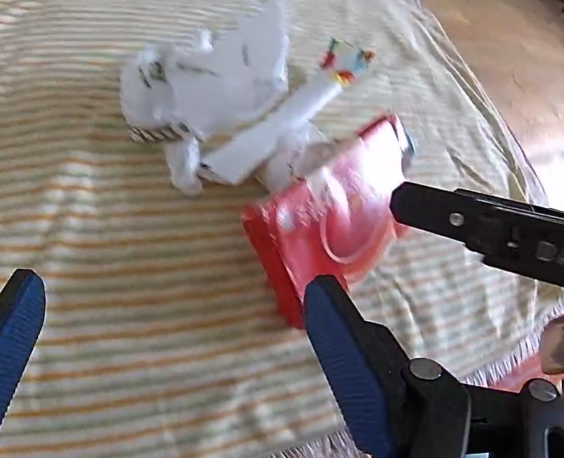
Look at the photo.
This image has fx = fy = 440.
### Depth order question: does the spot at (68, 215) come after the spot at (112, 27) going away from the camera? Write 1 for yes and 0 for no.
0

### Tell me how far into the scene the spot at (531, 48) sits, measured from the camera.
154.3 centimeters

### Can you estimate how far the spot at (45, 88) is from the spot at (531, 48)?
188.6 centimeters

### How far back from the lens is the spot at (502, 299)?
35.1 centimeters

